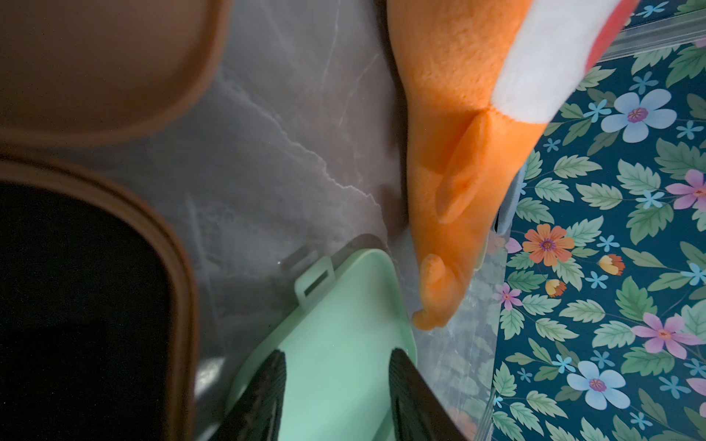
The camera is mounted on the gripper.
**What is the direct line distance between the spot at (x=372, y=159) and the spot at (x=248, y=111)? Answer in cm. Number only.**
6.9

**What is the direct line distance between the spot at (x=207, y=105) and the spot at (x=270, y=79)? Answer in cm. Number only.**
2.4

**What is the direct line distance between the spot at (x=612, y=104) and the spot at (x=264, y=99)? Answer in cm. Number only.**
69.9

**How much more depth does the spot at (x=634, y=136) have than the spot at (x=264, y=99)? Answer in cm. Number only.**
37.9

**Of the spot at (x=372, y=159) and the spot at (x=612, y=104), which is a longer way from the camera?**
spot at (x=612, y=104)

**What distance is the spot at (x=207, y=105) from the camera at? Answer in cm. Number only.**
7.0

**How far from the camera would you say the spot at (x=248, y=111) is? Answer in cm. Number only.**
7.9

